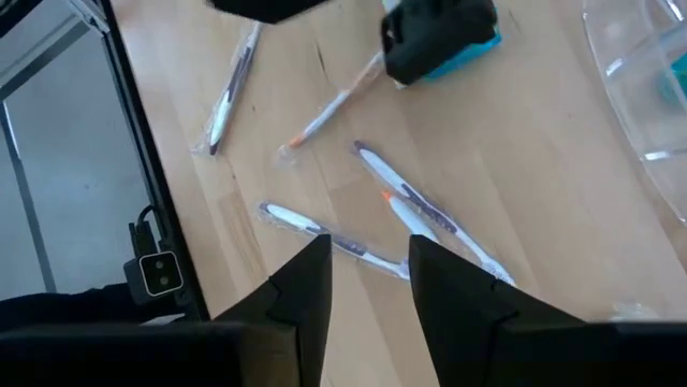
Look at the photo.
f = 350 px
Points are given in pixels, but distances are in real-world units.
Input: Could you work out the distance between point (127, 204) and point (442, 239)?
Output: 164.0 centimeters
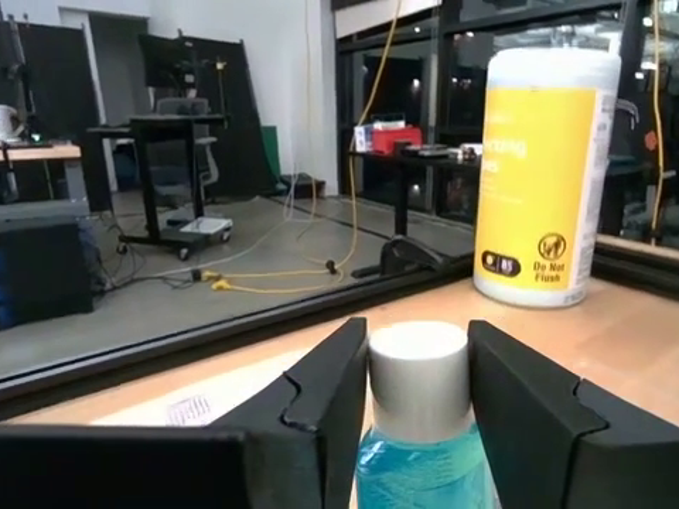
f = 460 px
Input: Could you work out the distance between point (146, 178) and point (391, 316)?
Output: 327.4 centimeters
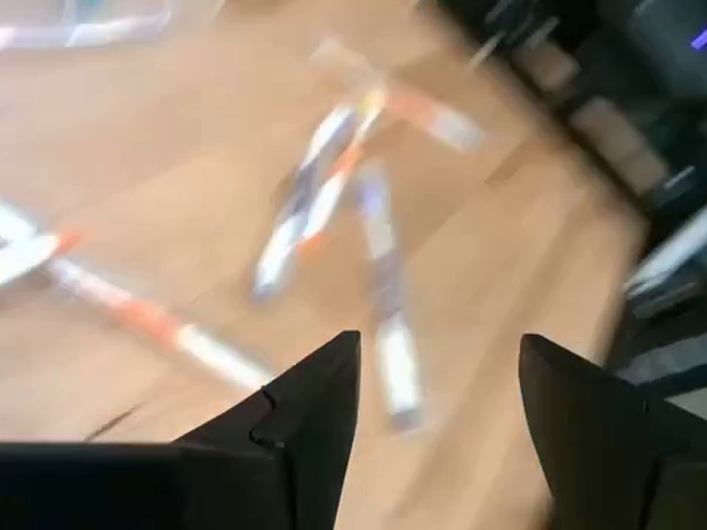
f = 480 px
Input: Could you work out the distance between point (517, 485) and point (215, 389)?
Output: 21.2 centimeters
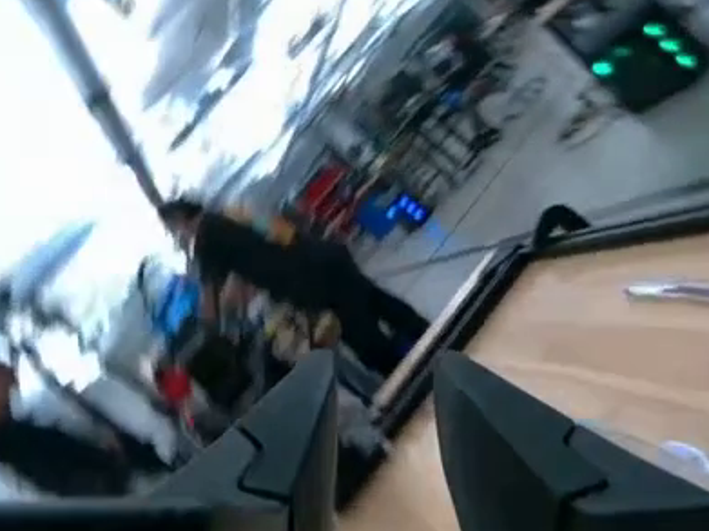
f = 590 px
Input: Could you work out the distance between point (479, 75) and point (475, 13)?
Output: 52.5 centimeters
